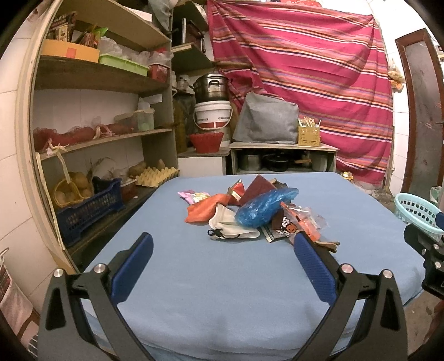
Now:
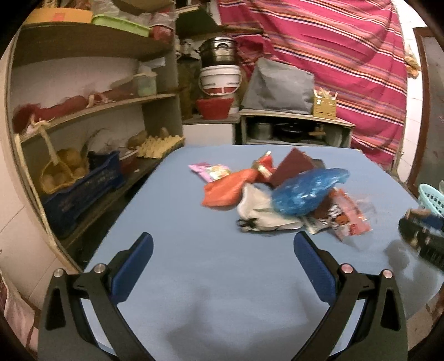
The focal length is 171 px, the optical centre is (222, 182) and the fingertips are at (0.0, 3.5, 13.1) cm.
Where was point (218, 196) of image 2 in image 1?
[196, 214]
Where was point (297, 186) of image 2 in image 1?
[253, 203]
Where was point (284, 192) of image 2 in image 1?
[244, 208]
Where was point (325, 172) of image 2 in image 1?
[276, 192]
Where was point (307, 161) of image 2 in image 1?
[267, 185]
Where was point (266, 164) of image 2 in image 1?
[238, 190]
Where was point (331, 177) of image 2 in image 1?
[279, 194]
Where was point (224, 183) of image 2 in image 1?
[201, 205]
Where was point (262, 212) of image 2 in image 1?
[227, 225]
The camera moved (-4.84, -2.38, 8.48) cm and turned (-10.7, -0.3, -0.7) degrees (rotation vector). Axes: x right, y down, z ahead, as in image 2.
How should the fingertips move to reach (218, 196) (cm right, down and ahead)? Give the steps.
Match in image 1: (196, 214)
Lens distortion: small
Corrected for the turn = (196, 214) rotated by (10.7, 0.3, 0.7) degrees = (197, 181)
Shift in x = 197 − 218 = -21 px
Pixels from centre = 197 − 222 = -25 px
Depth = (focal length × move right − pixels from centre × move ahead) ÷ shift = (171 × (-4.84) − (-25) × 8.48) ÷ (-21) = (-827.64 − (-212)) ÷ (-21) = -615.64 ÷ (-21) = 29.3 cm
Right of the camera = (x − centre x) × depth ÷ focal length = (218 − 222) × 29.3 ÷ 171 = -0.7 cm
Down from the camera = (y − centre y) × depth ÷ focal length = (196 − 182) × 29.3 ÷ 171 = 2.4 cm
Offset = (right, down, depth) − fingertips = (-0.7, 2.4, 29.3) − (0.0, 3.5, 13.1) = (-0.7, -1.1, 16.2) cm
Would closing now pinch that exact spot? no
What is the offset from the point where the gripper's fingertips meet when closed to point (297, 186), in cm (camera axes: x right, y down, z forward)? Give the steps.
Match in image 1: (253, 203)
Lens distortion: too large to triangulate
Depth ≈ 22.6 cm
Right of the camera ≈ 10.6 cm
Down from the camera ≈ 0.5 cm
Offset = (right, down, depth) − fingertips = (10.6, 0.5, 22.6) − (0.0, 3.5, 13.1) = (10.6, -3.0, 9.5) cm
Would closing now pinch that exact spot? no
